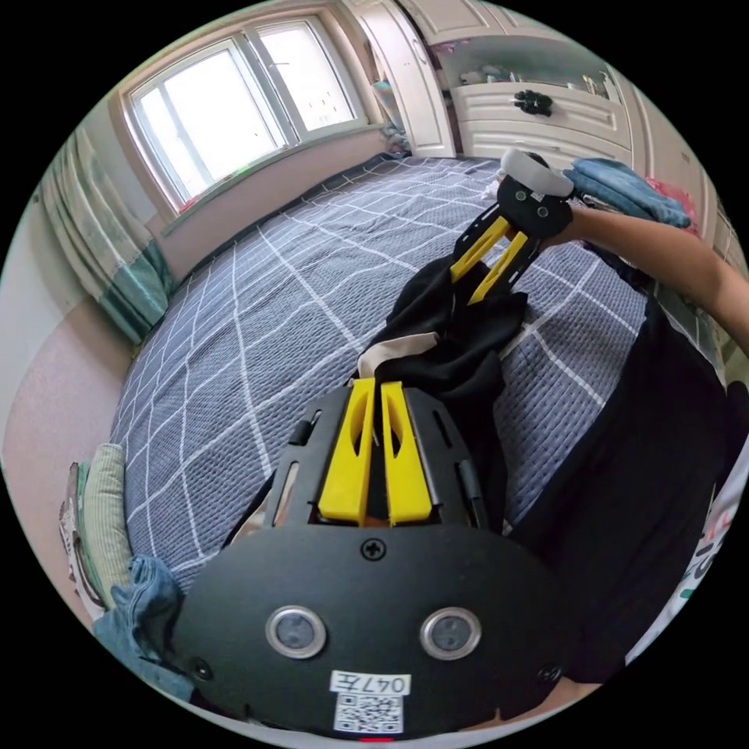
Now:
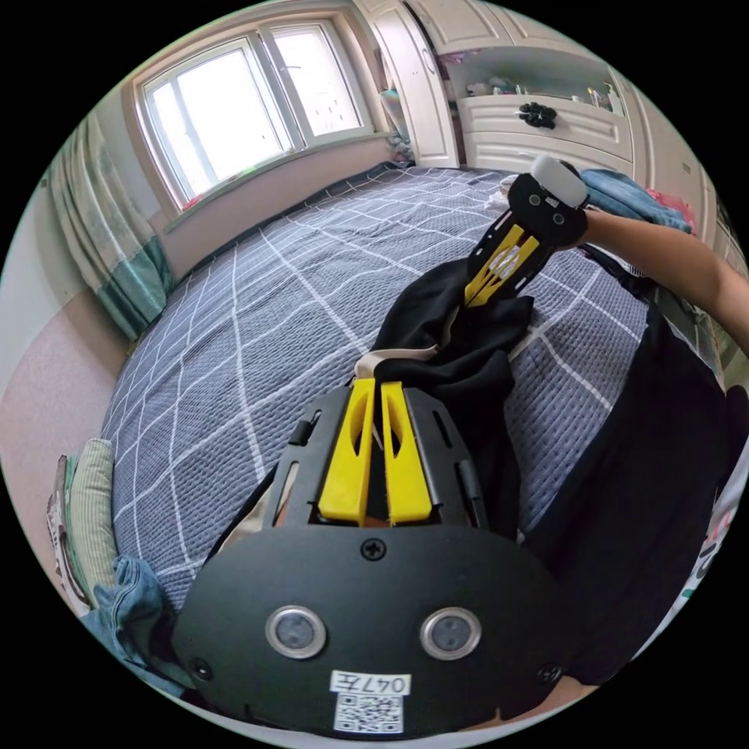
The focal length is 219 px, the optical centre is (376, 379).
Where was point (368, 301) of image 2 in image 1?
[365, 300]
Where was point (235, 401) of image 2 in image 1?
[241, 402]
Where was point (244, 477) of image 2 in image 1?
[252, 475]
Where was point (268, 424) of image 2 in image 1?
[272, 424]
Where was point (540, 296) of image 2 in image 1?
[535, 291]
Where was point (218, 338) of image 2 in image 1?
[221, 340]
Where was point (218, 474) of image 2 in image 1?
[228, 473]
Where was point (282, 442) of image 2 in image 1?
[285, 441]
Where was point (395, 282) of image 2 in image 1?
[391, 280]
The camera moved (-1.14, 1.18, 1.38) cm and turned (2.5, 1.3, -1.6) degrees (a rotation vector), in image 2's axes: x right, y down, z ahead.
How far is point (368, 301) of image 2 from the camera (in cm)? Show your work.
Match in image 1: (365, 300)
Lens distortion: small
Corrected for the turn = (365, 300) rotated by (-2.5, -1.3, 1.6) degrees = (362, 310)
Shift in y = 310 - 301 = 9 px, too small to triangulate
Depth ≈ 38.5 cm
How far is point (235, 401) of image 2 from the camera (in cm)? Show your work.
Match in image 1: (241, 402)
Lens distortion: too large to triangulate
Depth ≈ 31.1 cm
